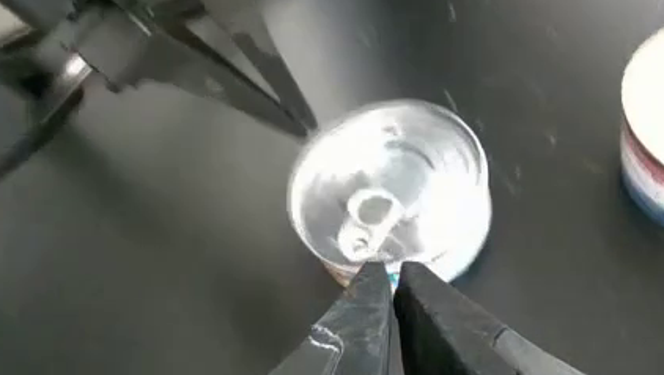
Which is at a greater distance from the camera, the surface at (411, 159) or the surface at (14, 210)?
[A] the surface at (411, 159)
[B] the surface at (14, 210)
[B]
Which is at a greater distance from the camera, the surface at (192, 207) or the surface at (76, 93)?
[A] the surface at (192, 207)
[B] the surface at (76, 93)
[A]
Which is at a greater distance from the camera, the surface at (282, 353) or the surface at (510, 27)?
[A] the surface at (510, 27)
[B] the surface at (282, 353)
[A]
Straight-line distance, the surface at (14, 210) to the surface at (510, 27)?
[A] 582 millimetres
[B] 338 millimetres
[B]
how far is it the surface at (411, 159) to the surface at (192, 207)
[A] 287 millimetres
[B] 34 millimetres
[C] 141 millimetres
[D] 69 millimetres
[C]
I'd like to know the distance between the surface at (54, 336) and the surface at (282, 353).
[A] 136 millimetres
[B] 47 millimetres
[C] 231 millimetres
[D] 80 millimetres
[A]
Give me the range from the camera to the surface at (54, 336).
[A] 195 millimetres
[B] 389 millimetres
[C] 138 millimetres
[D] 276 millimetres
[D]
